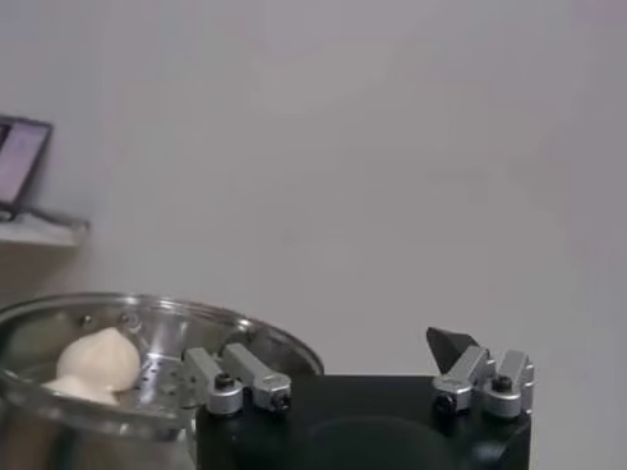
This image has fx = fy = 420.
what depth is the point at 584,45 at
475 mm

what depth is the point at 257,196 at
714 mm

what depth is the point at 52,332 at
451 mm

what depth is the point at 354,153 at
622 mm

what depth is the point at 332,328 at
612 mm

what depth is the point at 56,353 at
453 mm

